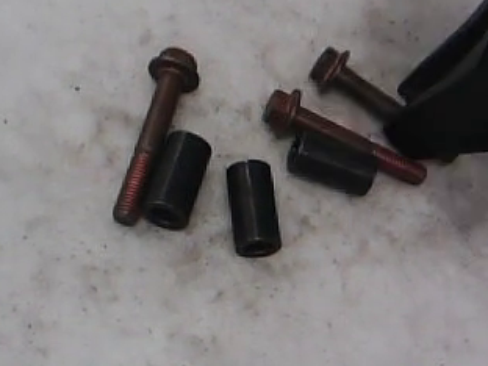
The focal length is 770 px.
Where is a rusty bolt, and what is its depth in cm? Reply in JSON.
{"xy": [330, 72], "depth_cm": 32.5}
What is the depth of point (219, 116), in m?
0.315
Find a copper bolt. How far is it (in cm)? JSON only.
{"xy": [174, 66], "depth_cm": 30.0}
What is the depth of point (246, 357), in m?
0.280
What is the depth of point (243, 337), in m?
0.282
